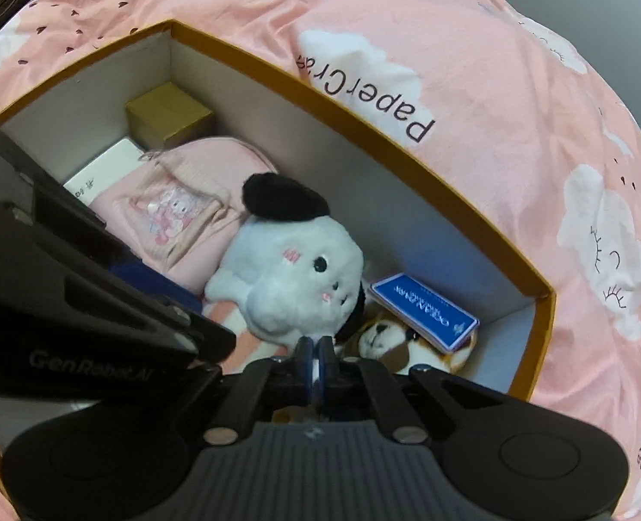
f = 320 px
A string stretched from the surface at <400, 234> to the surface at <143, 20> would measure 43.8 cm.
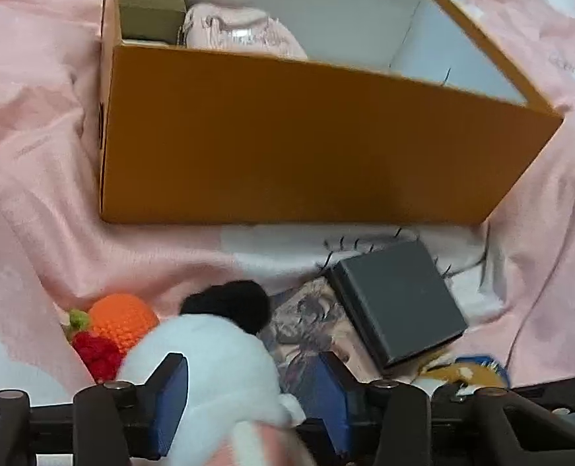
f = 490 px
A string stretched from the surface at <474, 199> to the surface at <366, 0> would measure 22.0 cm.
